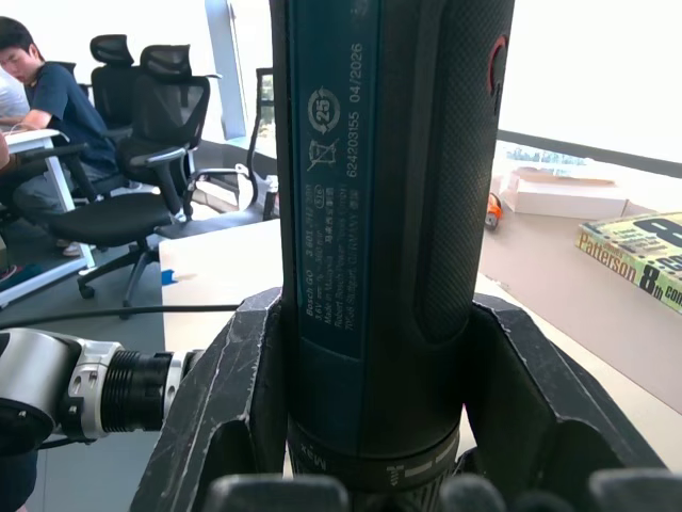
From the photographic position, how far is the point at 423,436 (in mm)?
75

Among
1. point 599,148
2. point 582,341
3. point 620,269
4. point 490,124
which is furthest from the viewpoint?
point 599,148

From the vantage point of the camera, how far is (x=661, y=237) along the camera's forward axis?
0.55m

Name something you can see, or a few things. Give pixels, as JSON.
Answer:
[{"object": "person", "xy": [44, 95]}]

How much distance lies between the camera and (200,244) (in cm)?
67.3

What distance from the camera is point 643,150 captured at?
863 millimetres

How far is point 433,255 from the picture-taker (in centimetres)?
6.2

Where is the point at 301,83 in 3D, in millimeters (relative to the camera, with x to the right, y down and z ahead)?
(-6, -25, 61)

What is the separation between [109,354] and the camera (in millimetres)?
292

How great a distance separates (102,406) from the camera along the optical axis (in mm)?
271

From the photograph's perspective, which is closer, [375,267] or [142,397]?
[375,267]

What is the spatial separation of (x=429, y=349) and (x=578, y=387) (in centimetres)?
2.2

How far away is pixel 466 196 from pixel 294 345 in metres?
0.04

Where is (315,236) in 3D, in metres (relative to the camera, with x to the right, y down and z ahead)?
(-0.004, -0.003, 0.065)

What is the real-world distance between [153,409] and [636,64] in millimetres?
1051

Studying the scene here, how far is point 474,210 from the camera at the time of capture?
6.4cm

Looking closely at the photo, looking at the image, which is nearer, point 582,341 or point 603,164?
point 582,341
